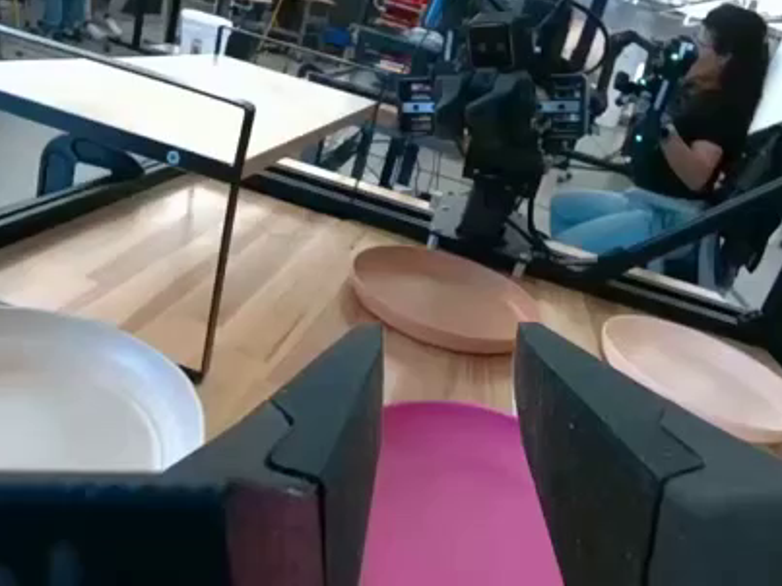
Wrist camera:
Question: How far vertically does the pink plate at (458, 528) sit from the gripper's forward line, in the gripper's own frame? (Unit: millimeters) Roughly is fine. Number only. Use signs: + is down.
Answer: +204

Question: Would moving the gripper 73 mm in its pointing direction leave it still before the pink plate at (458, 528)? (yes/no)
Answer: yes

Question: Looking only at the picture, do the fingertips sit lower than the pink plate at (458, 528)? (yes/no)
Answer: no

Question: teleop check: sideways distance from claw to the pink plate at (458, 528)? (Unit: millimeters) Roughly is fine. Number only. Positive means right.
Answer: +21

